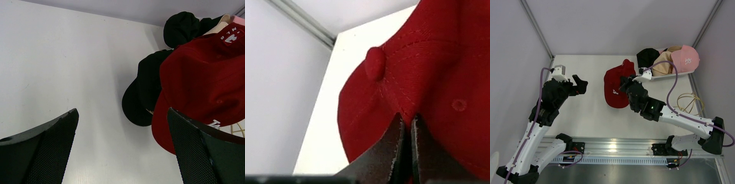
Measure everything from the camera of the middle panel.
### Camera-wise, the spot at (317, 110) or the spot at (430, 2), which is closer?
spot at (430, 2)

### Is the spot at (482, 77) farther from the camera than the spot at (364, 32), or is it the other way around?
spot at (364, 32)

### Quick one: depth of the spot at (259, 146), in inches? Leave out the unit.
30.3

### Estimate the camera's range to the spot at (362, 49). Give it in inches. Leave out the unit.
32.3

